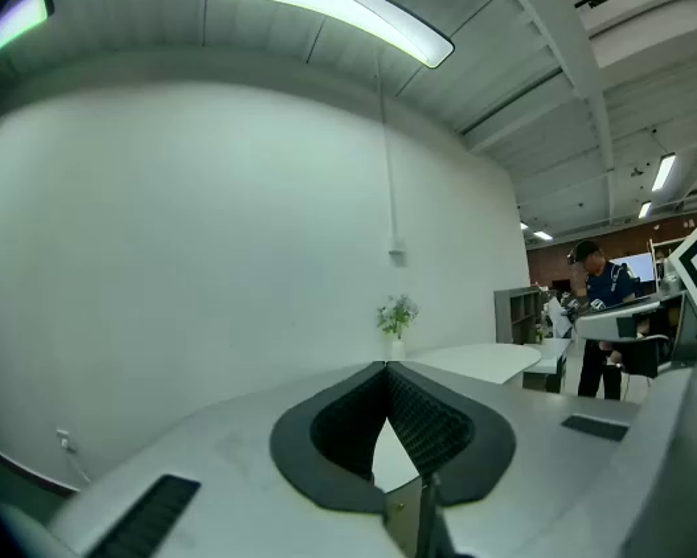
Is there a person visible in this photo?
Yes, a person is standing on the right side.
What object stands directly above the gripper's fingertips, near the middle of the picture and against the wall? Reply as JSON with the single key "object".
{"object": "white vase with a leafy plant"}
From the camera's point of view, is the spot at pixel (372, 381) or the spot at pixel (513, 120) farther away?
the spot at pixel (513, 120)
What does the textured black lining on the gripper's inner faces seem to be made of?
Rubber or soft plastic
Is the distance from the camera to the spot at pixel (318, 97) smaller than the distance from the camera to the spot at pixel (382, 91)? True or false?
true
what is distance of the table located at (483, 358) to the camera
730 mm
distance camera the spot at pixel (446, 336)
1098 mm
